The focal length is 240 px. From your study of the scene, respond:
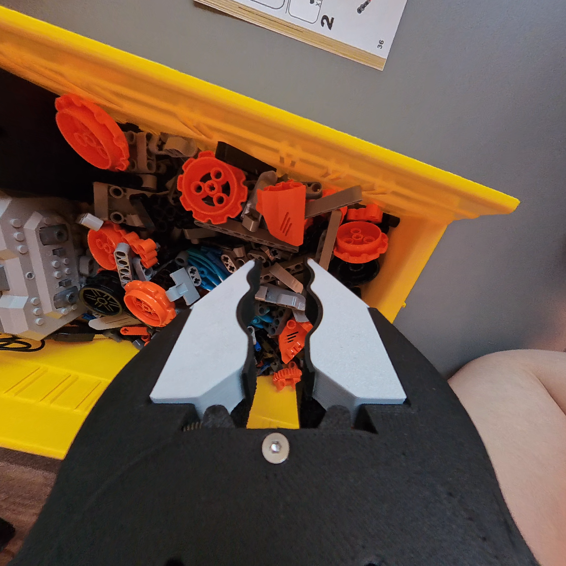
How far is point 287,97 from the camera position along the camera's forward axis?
0.16m

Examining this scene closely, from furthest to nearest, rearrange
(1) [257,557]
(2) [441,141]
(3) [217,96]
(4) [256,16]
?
(2) [441,141] → (4) [256,16] → (3) [217,96] → (1) [257,557]

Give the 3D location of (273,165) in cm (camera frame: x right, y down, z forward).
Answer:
(-0.6, -6.9, 13.9)

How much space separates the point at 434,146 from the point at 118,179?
21.8 cm

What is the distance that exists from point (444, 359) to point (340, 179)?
0.22 metres

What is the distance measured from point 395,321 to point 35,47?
0.878 feet

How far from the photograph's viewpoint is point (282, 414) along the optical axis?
0.701 feet

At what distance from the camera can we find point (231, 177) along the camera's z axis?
137 mm

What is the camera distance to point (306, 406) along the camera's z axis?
0.704 feet

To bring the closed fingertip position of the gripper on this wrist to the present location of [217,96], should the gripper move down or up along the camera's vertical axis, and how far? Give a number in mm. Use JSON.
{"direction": "up", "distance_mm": 47}

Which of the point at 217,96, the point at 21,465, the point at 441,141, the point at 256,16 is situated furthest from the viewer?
the point at 21,465

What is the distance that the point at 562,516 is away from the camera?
0.484 feet

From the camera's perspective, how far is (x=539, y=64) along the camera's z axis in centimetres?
15.2

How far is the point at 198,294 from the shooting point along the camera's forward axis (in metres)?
0.18

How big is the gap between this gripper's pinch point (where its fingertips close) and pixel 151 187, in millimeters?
98

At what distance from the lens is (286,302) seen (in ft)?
0.54

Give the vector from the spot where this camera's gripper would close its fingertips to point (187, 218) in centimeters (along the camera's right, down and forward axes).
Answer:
(-6.3, -2.8, 0.5)

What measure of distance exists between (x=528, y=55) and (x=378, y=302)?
182 mm

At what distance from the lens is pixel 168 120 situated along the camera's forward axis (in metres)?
0.12

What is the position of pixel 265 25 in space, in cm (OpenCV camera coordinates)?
(-1.1, -16.0, 14.8)

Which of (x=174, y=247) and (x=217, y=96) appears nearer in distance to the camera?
(x=217, y=96)

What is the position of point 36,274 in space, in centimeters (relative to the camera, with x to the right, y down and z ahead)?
(-16.4, -0.6, 15.8)

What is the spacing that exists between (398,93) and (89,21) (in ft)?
0.66

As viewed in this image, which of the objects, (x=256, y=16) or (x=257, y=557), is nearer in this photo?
(x=257, y=557)

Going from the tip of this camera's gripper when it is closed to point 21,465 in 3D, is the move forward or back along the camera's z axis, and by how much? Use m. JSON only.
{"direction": "forward", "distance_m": 1.290}

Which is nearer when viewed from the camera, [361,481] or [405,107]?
[361,481]

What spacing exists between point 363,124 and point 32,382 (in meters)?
0.30
